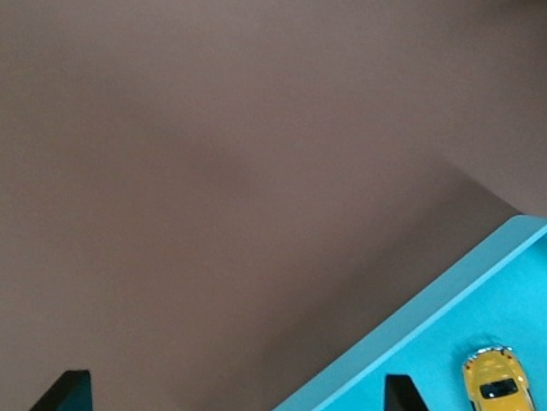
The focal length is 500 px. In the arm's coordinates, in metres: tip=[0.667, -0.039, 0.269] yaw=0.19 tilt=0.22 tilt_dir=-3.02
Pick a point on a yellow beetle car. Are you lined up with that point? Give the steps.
Yellow beetle car: at (493, 372)
Spot straight below the gripper: (329, 241)
Gap right in the picture ≈ 0.129 m
Gap up in the picture ≈ -0.096 m
Picture right, in the arm's axes = (cos(yaw), sin(yaw)) = (cos(0.19), sin(0.19)) = (0.982, 0.189)
Picture up, in the arm's axes = (-sin(yaw), cos(yaw)) = (-0.189, 0.982)
Move = gap right × picture right + gap up × picture up = 0.129 × (0.982, 0.189) + (-0.096) × (-0.189, 0.982) = (0.145, -0.070) m
Goal = tip + move = (0.667, -0.039) + (0.145, -0.070) = (0.812, -0.109) m
Length of the move = √(0.145² + (-0.070)²) = 0.161 m
Lined up (within 0.02 m)? 0.161 ≥ 0.02, so no
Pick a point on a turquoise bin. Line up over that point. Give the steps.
Turquoise bin: at (541, 291)
Spot straight below the gripper: (329, 241)
Gap right in the picture ≈ 0.167 m
Gap up in the picture ≈ -0.036 m
Picture right, in the arm's axes = (cos(yaw), sin(yaw)) = (cos(0.19), sin(0.19)) = (0.982, 0.189)
Picture up, in the arm's axes = (-sin(yaw), cos(yaw)) = (-0.189, 0.982)
Move = gap right × picture right + gap up × picture up = 0.167 × (0.982, 0.189) + (-0.036) × (-0.189, 0.982) = (0.171, -0.004) m
Goal = tip + move = (0.667, -0.039) + (0.171, -0.004) = (0.838, -0.043) m
Length of the move = √(0.171² + (-0.004)²) = 0.171 m
Lined up before the move (within 0.02 m)? 0.171 ≥ 0.02, so no
